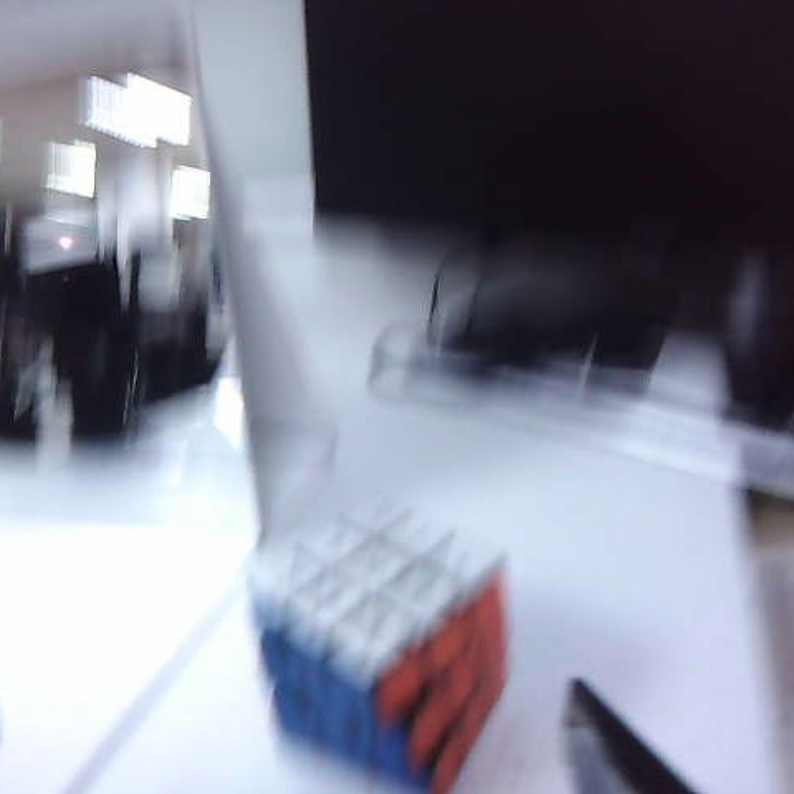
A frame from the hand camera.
Input: Should the jaws be shifted right to match up with the cube near x=377, y=611?
Output: yes
Input: Range to the cube near x=377, y=611?
Output: about 0.208 meters
